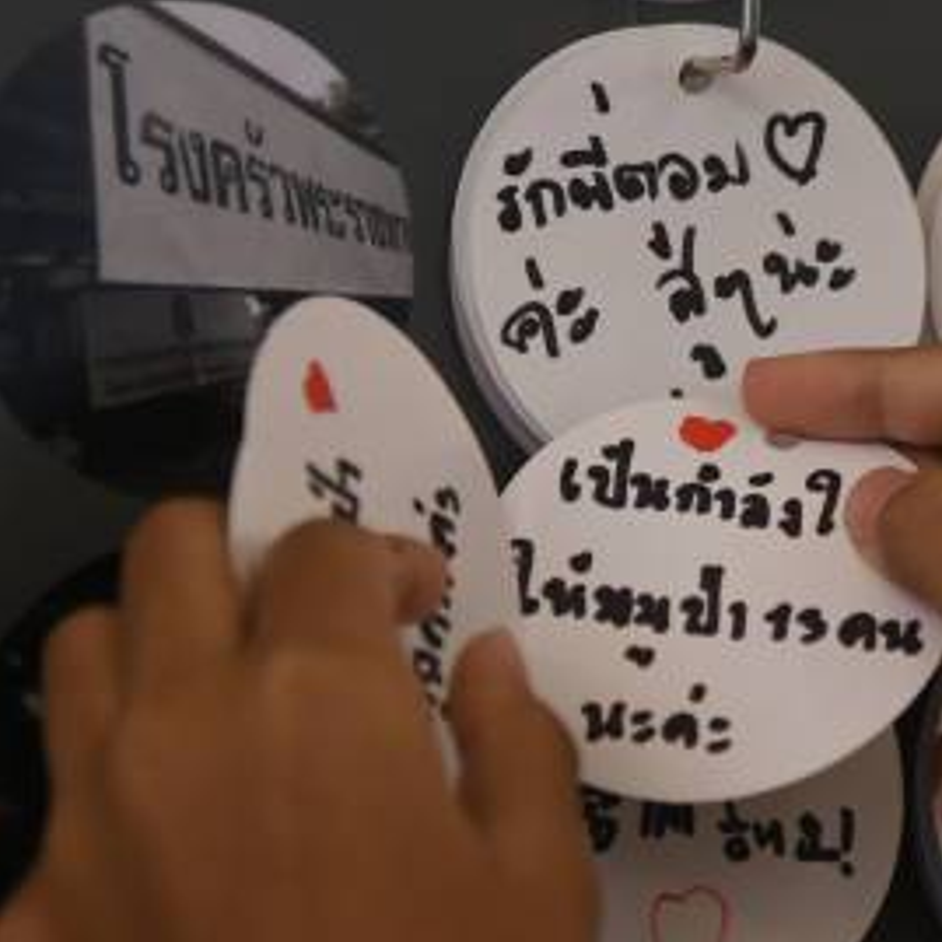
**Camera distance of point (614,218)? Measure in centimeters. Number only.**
63.4

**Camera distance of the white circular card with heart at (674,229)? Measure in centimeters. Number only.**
63.7

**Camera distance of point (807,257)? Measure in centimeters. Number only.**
64.4

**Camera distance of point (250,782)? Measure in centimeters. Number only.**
48.9

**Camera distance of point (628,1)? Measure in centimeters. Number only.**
65.3

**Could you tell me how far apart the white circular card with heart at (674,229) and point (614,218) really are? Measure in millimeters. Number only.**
12

